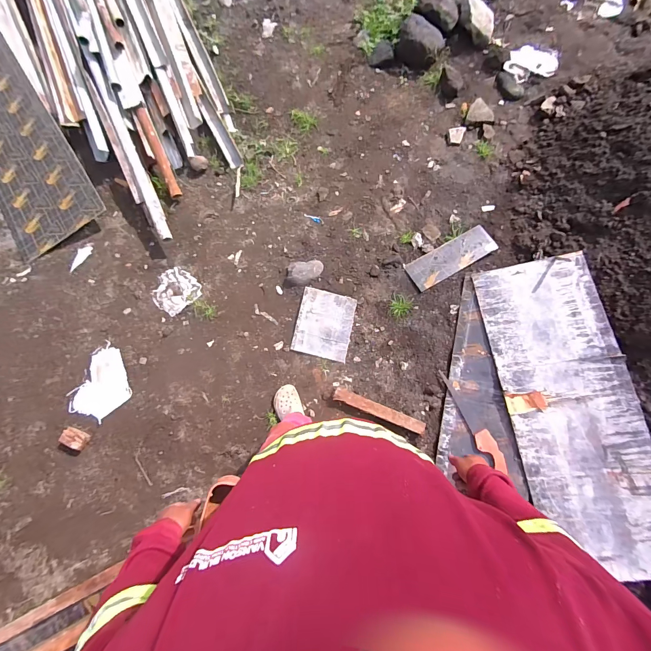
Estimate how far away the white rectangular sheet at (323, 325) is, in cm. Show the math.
Edges: (332, 292), (316, 356)
Actual span ≈ 30.5 cm
Span in pixels = √((332 − 316)² + (356 − 292)²) = 66 px
Focal length ≈ 320 px
Depth = focal length × actual span / span in pixels = 320 × 30.5 / 66 = 147.9 cm
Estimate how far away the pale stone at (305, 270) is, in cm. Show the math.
Edges: (286, 273), (323, 270)
Actual span ≈ 17.2 cm
Span in pixels = √((323 − 286)² + (273 − 270)²) = 37 px
Depth = focal length × actual span / span in pixels = 320 × 17.2 / 37 = 148.8 cm
